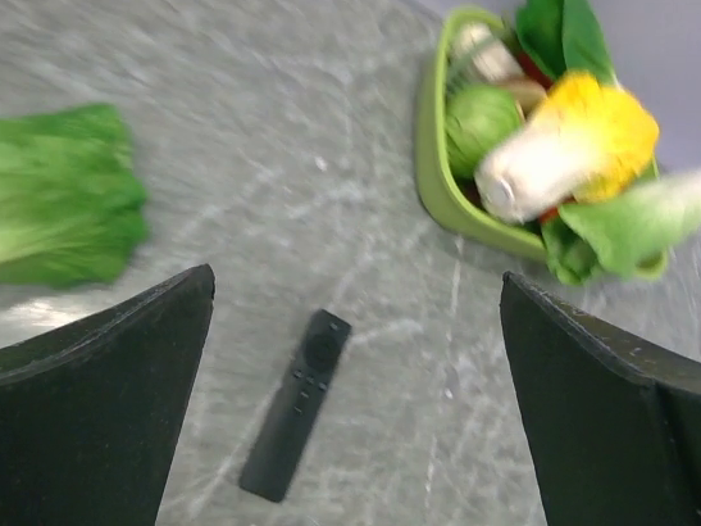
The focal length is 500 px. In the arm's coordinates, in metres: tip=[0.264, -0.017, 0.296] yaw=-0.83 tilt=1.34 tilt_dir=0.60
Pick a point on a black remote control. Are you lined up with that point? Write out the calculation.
Black remote control: pixel (273, 458)
Spot straight below the gripper: (177, 375)
Error right in the picture ≈ 0.078 m
Error up in the picture ≈ -0.056 m
Picture right, in the arm's axes = (cos(yaw), sin(yaw)) = (cos(-0.83), sin(-0.83)) = (0.675, -0.738)
Picture up, in the arm's axes = (-sin(yaw), cos(yaw)) = (0.738, 0.675)
Move = error right · picture right + error up · picture up = 0.078 · (0.675, -0.738) + (-0.056) · (0.738, 0.675) = (0.011, -0.095) m
Goal = tip + move = (0.264, -0.017) + (0.011, -0.095) = (0.275, -0.112) m
Distance to move = √(0.011² + (-0.095)²) = 0.096 m
Lined up (within 0.02 m)? 0.096 ≥ 0.02, so no
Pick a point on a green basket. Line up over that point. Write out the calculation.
Green basket: pixel (445, 202)
Spot straight below the gripper: (177, 375)
Error right in the picture ≈ 0.215 m
Error up in the picture ≈ 0.177 m
Picture right, in the arm's axes = (cos(yaw), sin(yaw)) = (cos(-0.83), sin(-0.83)) = (0.675, -0.738)
Picture up, in the arm's axes = (-sin(yaw), cos(yaw)) = (0.738, 0.675)
Move = error right · picture right + error up · picture up = 0.215 · (0.675, -0.738) + 0.177 · (0.738, 0.675) = (0.276, -0.039) m
Goal = tip + move = (0.264, -0.017) + (0.276, -0.039) = (0.540, -0.056) m
Distance to move = √(0.276² + (-0.039)²) = 0.279 m
Lined up to begin with (within 0.02 m)? 0.279 ≥ 0.02, so no
